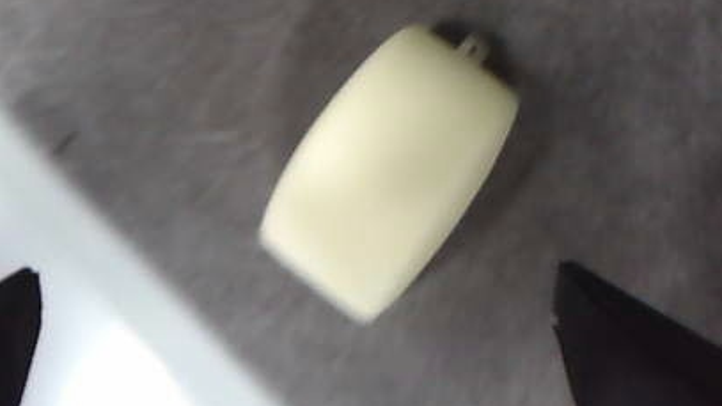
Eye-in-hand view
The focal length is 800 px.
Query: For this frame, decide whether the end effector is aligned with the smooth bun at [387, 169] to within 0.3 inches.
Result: no
